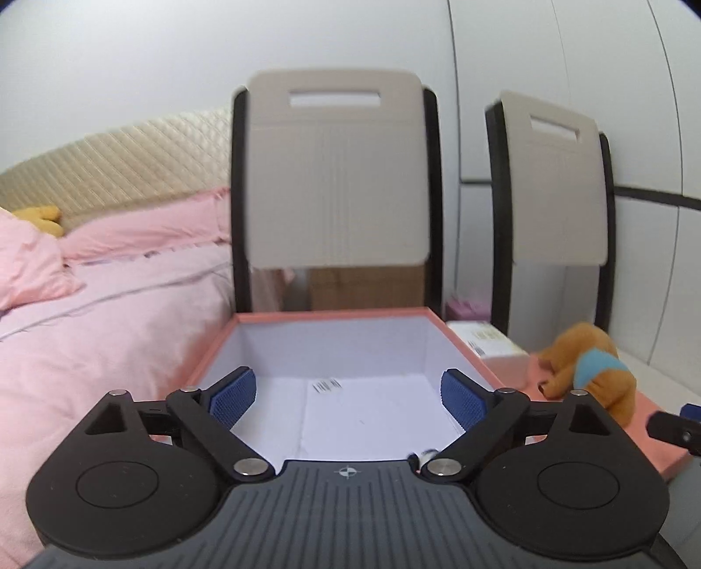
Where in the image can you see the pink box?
(332,313)

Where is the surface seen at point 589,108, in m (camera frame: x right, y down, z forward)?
(0.607, -0.465, 0.559)

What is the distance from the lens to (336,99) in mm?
475

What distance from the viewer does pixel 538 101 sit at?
491mm

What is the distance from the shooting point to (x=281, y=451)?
34.9 cm

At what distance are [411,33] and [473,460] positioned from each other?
1668 millimetres

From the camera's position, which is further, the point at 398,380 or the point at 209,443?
the point at 398,380

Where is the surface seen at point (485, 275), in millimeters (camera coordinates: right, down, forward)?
(554, -72, 1246)

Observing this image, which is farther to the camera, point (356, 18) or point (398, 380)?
point (356, 18)

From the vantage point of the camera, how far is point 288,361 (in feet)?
1.652

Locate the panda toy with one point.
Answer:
[423, 455]

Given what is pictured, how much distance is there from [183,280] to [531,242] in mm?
605

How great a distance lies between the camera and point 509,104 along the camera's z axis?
19.02 inches

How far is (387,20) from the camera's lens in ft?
3.668

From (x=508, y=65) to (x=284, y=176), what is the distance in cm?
98.1

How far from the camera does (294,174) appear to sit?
0.484 m

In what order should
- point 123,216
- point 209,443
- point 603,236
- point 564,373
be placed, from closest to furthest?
point 209,443 < point 564,373 < point 603,236 < point 123,216

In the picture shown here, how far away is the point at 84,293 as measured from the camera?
409 millimetres

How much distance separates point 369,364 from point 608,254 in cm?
58.6
